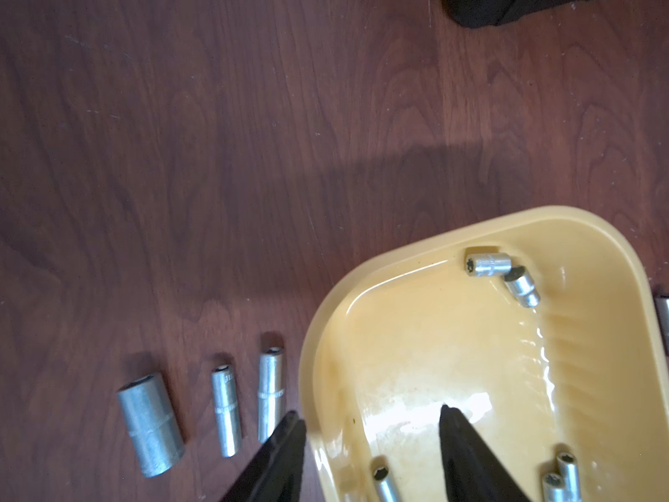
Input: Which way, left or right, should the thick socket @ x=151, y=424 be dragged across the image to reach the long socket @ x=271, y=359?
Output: right
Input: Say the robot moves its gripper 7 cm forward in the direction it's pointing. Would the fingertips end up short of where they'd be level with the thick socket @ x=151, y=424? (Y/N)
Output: N
